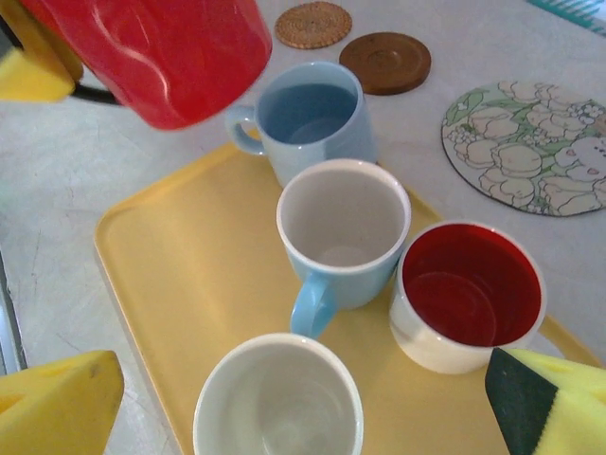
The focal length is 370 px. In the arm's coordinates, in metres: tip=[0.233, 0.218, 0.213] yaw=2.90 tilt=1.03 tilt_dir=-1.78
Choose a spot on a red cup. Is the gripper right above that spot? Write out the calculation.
Red cup: pixel (170, 52)
Spot straight below the gripper: (320, 431)
Gap right in the image ≈ -0.051 m
Gap up in the image ≈ 0.119 m
Image right, in the arm's axes = (cos(yaw), sin(yaw)) = (cos(2.90), sin(2.90)) = (-0.971, 0.239)
Image up, in the arm's axes = (-sin(yaw), cos(yaw)) = (-0.239, -0.971)
Move = gap right × image right + gap up × image up = -0.051 × (-0.971, 0.239) + 0.119 × (-0.239, -0.971) = (0.021, -0.128) m
Target = tip + move = (0.233, 0.218) + (0.021, -0.128) = (0.254, 0.090) m
Length of the move = √(0.021² + (-0.128)²) = 0.130 m
Lined up (within 0.02 m)? 0.130 ≥ 0.02, so no
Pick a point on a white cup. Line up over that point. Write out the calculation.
White cup: pixel (279, 403)
Spot straight below the gripper: (320, 431)
Gap right in the image ≈ -0.028 m
Gap up in the image ≈ 0.018 m
Image right, in the arm's axes = (cos(yaw), sin(yaw)) = (cos(2.90), sin(2.90)) = (-0.971, 0.239)
Image up, in the arm's axes = (-sin(yaw), cos(yaw)) = (-0.239, -0.971)
Move = gap right × image right + gap up × image up = -0.028 × (-0.971, 0.239) + 0.018 × (-0.239, -0.971) = (0.023, -0.024) m
Target = tip + move = (0.233, 0.218) + (0.023, -0.024) = (0.256, 0.194) m
Length of the move = √(0.023² + (-0.024)²) = 0.033 m
Lined up before moving (within 0.02 m)? 0.033 ≥ 0.02, so no
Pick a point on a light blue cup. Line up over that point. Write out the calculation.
Light blue cup: pixel (343, 227)
Spot straight below the gripper: (320, 431)
Gap right in the image ≈ 0.025 m
Gap up in the image ≈ 0.145 m
Image right, in the arm's axes = (cos(yaw), sin(yaw)) = (cos(2.90), sin(2.90)) = (-0.971, 0.239)
Image up, in the arm's axes = (-sin(yaw), cos(yaw)) = (-0.239, -0.971)
Move = gap right × image right + gap up × image up = 0.025 × (-0.971, 0.239) + 0.145 × (-0.239, -0.971) = (-0.059, -0.135) m
Target = tip + move = (0.233, 0.218) + (-0.059, -0.135) = (0.174, 0.083) m
Length of the move = √((-0.059)² + (-0.135)²) = 0.147 m
Lined up before moving (within 0.02 m)? 0.147 ≥ 0.02, so no
